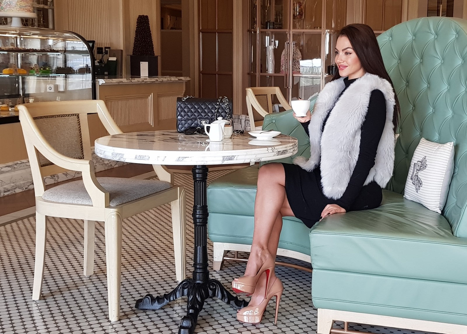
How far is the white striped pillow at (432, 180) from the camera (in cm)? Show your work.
Edges: (448, 142), (432, 211)
Actual size ≈ 33.1 cm
Size in the image = √((448 - 432)² + (211 - 142)²) = 71 px
Focal length ≈ 520 px
Depth = focal length · actual size / size in the image = 520 · 33.1 / 71 = 242.4 cm
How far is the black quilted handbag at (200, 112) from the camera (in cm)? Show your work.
Edges: (176, 115), (232, 115)
Actual size ≈ 27.1 cm
Size in the image = 232 - 176 = 56 px
Depth = focal length · actual size / size in the image = 520 · 27.1 / 56 = 251.6 cm
